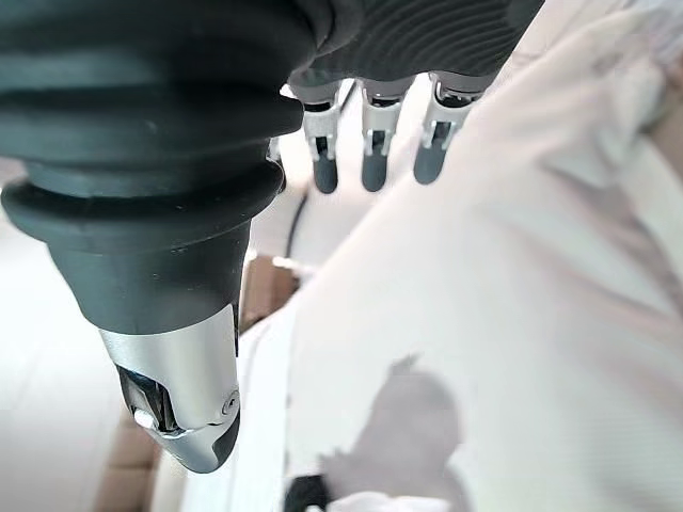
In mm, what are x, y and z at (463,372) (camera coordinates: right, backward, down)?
(127, -312, 93)

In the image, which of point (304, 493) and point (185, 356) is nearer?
point (185, 356)

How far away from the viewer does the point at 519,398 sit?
27.6 cm

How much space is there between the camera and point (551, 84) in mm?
435

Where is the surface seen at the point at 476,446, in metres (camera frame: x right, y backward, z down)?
(0.125, -0.280, 0.145)

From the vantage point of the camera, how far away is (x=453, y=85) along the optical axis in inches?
4.55

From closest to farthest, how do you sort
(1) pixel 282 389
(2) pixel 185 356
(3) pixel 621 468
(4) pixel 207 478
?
(2) pixel 185 356 < (3) pixel 621 468 < (1) pixel 282 389 < (4) pixel 207 478

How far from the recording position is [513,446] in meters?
0.264

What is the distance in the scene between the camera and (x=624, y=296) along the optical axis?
11.96 inches

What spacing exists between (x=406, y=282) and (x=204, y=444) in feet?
1.145

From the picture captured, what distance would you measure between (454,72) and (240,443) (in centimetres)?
84.0

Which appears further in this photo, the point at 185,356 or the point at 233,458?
the point at 233,458

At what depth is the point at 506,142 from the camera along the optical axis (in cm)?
40.6

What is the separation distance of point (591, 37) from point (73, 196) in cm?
65.5

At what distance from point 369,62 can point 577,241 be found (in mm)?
335

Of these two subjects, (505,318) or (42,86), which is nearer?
(42,86)

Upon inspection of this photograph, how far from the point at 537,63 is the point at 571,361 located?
1.379ft

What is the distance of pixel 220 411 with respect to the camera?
0.271ft

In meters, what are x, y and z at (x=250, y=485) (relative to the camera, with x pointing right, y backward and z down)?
(-0.144, -0.646, 0.409)

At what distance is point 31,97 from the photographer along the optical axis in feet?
0.137

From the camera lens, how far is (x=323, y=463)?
1.437ft

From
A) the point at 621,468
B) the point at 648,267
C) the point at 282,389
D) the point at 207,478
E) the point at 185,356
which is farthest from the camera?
the point at 207,478

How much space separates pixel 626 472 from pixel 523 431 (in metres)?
0.065
